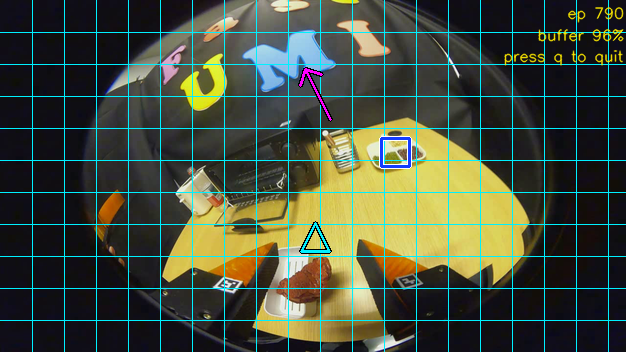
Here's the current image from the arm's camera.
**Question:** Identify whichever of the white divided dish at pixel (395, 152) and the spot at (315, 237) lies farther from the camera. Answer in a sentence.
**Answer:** The white divided dish at pixel (395, 152) is further away.

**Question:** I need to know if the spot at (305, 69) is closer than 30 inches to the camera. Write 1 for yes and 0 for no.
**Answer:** 1

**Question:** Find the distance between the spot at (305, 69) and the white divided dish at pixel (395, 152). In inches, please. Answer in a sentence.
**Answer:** The distance is about 20.8 inches.

